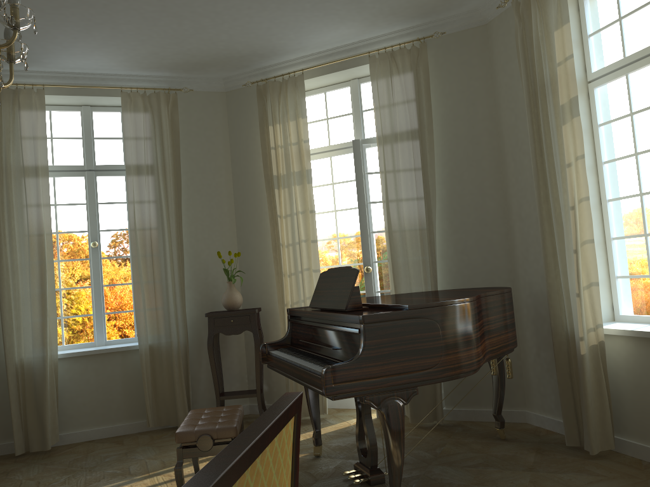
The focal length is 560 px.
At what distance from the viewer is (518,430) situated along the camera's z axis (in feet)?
15.0

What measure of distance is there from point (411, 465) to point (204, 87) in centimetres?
432

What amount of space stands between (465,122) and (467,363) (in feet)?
8.38

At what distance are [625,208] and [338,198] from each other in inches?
108

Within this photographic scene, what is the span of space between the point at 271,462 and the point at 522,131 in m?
4.08

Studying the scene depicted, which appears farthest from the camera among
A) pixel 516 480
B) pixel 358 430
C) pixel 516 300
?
pixel 516 300

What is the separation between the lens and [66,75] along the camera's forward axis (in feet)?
18.3

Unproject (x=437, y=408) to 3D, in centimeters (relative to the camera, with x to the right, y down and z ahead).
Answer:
(98, 144, 492)

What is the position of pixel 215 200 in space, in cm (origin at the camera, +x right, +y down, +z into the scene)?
(-117, -47, 604)

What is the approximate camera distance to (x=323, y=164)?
236 inches

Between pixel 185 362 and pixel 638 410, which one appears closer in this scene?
pixel 638 410

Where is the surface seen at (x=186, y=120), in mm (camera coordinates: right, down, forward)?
(-1480, -1317, 6006)

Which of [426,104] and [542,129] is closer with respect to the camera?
[542,129]

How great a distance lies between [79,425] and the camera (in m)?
5.42

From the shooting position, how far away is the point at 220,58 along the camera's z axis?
5.52 m

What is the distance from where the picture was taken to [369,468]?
372cm

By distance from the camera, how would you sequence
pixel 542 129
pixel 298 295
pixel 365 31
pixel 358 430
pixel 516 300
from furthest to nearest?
pixel 298 295, pixel 365 31, pixel 516 300, pixel 542 129, pixel 358 430

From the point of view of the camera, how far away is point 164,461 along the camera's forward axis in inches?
180

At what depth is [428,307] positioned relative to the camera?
3.18 meters

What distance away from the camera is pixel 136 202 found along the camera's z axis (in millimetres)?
5666

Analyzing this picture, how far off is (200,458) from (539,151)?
359cm

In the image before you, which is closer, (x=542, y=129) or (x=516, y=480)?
(x=516, y=480)

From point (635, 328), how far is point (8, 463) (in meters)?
5.13
